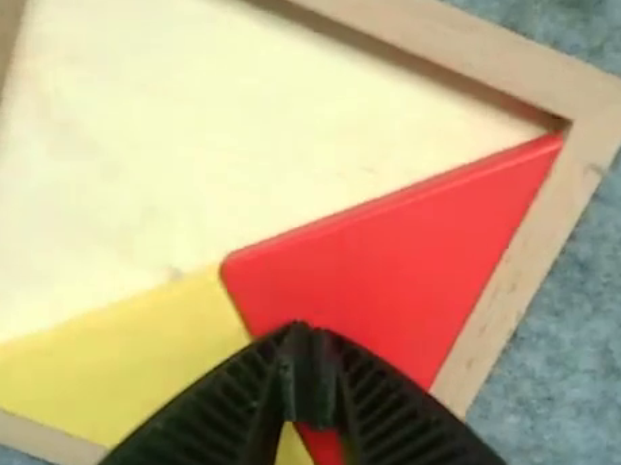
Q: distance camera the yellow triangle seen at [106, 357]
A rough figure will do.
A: 13 cm.
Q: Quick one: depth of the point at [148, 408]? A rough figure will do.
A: 13 cm.
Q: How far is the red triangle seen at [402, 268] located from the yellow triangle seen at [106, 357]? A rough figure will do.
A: 6 cm.
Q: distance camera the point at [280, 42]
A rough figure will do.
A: 11 cm.
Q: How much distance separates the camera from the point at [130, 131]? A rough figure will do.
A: 12 cm.
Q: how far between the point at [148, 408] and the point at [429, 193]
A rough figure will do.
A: 7 cm.
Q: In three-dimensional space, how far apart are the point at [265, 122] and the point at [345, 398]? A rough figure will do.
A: 5 cm.
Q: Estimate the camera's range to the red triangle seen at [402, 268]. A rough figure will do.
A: 12 cm.
